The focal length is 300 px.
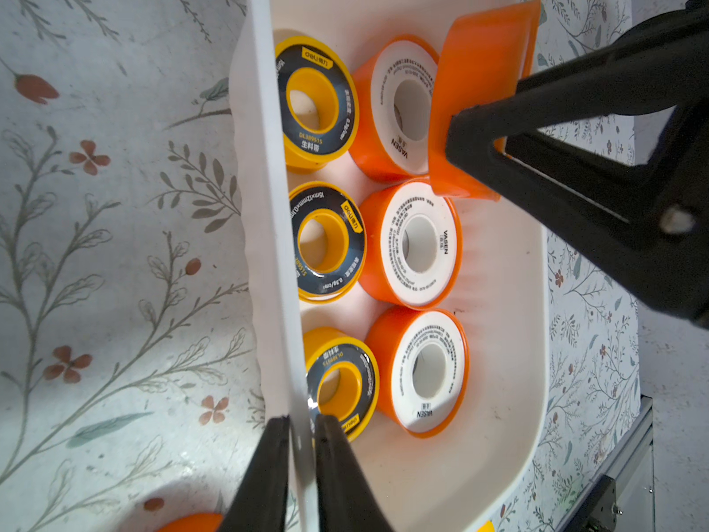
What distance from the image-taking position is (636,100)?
0.091 m

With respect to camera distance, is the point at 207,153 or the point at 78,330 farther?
the point at 207,153

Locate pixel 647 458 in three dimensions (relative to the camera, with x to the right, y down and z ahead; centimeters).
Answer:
(45.3, 28.3, 54.7)

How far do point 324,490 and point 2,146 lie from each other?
0.463 feet

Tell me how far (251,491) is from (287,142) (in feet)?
0.365

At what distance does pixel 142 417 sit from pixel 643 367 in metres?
0.698

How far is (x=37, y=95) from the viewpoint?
8.9 cm

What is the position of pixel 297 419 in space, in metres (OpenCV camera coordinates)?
(-0.016, 0.038, 0.078)

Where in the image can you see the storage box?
[269, 207]

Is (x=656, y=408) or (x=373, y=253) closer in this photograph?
(x=373, y=253)

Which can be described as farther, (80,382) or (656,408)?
(656,408)

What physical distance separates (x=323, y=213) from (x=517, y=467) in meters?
0.160

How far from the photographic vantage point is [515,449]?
0.176 metres

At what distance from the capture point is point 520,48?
113 millimetres

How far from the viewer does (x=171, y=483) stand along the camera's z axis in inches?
4.73

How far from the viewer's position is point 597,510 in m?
0.413

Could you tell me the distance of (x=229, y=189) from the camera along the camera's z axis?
0.430 feet

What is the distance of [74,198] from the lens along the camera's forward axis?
9.6cm
